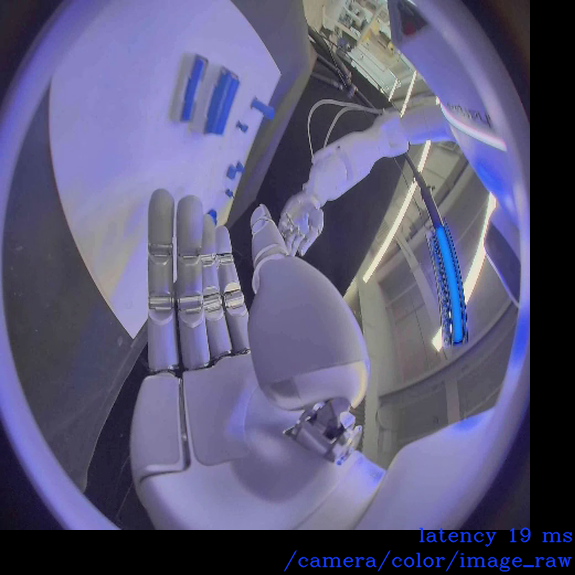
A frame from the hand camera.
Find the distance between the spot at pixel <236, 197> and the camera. 49.0 cm.
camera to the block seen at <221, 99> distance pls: 12.1 cm.
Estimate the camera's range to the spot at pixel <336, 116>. 51.1 cm.
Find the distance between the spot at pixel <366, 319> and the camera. 164.4 cm.
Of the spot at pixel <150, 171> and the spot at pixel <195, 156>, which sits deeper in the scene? The spot at pixel <195, 156>.
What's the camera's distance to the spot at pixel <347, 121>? 51.0 cm.
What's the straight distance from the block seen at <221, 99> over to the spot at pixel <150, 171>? 9.7 cm.
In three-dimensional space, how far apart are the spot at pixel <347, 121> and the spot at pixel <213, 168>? 69.8 cm.
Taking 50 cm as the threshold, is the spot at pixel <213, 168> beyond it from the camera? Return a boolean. False
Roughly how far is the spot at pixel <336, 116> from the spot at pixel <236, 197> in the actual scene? 57.3 cm.
